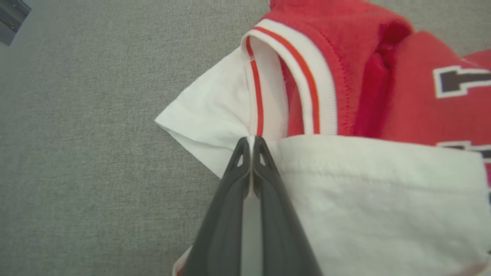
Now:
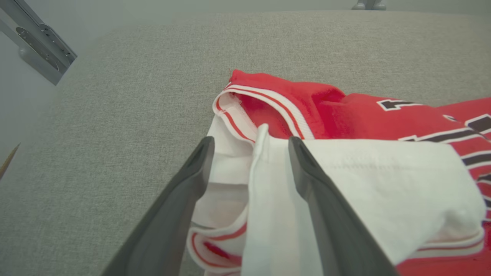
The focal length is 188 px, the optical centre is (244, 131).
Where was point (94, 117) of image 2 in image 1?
[47, 81]
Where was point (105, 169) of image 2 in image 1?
[62, 145]
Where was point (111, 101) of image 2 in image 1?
[65, 60]
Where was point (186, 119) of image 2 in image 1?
[158, 75]
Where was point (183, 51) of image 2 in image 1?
out of view
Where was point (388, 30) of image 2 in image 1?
out of view
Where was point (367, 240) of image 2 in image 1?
on the gripper
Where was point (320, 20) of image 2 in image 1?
out of view
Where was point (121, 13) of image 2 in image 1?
out of view
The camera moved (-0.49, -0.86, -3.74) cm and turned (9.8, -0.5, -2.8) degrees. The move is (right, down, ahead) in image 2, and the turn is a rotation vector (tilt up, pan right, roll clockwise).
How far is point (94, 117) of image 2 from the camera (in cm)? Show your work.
Match in image 1: (47, 81)
Lens distortion: too large to triangulate
Estimated depth ≈ 19.6 cm
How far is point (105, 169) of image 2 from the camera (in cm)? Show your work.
Match in image 1: (62, 145)
Lens distortion: too large to triangulate
Estimated depth ≈ 16.4 cm
